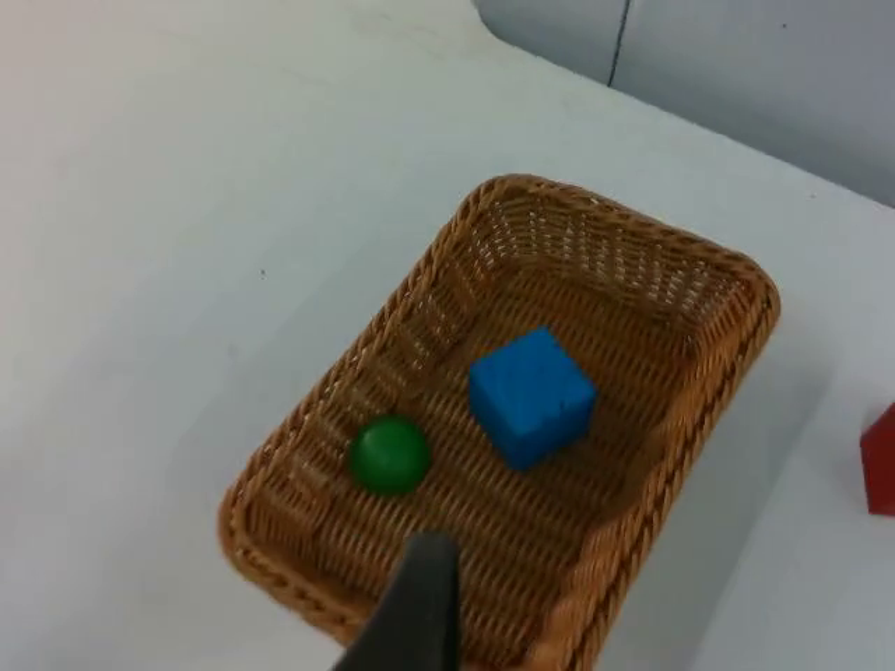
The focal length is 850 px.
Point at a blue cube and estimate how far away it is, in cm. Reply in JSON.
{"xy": [530, 396], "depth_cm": 44.5}
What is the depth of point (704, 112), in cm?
65.7
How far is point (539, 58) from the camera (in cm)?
67.0
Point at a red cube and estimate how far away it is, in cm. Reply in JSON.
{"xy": [881, 459], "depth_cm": 47.4}
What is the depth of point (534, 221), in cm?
54.0
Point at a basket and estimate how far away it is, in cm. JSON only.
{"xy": [631, 231], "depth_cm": 50.9}
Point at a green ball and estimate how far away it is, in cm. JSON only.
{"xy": [388, 456], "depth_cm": 45.2}
